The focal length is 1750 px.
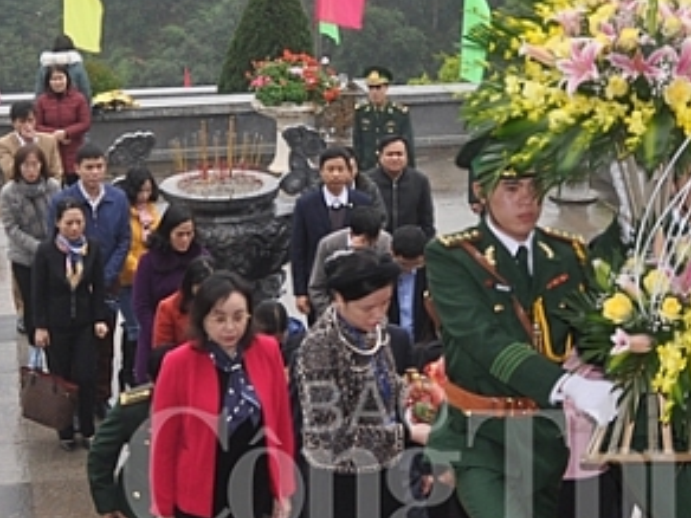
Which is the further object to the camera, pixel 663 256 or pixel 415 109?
pixel 415 109

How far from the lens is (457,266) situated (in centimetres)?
509

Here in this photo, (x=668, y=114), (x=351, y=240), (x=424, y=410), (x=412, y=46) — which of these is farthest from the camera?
(x=412, y=46)

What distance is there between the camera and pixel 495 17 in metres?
4.96

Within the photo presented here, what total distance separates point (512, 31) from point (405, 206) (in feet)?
14.8

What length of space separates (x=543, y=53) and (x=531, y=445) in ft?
3.78

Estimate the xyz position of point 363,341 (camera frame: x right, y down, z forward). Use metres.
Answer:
(0.06, 0.26, 5.53)

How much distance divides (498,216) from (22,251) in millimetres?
4955

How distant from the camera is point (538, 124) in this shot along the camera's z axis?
4716 mm

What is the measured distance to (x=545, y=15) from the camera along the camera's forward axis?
185 inches

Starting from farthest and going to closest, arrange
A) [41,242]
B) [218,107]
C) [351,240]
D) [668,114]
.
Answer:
[218,107] > [41,242] > [351,240] > [668,114]

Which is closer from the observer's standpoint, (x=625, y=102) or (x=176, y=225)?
(x=625, y=102)

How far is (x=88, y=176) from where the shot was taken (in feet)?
29.3

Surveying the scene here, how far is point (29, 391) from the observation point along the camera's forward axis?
9266 mm

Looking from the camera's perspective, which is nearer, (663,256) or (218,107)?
(663,256)

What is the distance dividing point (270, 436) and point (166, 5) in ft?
141

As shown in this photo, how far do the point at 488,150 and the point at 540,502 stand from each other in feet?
3.39

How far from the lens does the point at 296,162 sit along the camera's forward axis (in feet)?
43.7

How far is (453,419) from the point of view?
5.26m

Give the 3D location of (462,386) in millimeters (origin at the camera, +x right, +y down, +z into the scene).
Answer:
(348, 380, 5193)

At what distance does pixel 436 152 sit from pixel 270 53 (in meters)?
2.09

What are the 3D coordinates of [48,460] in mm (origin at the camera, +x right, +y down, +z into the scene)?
(-1520, 1037, 9179)

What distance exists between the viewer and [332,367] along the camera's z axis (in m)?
5.55
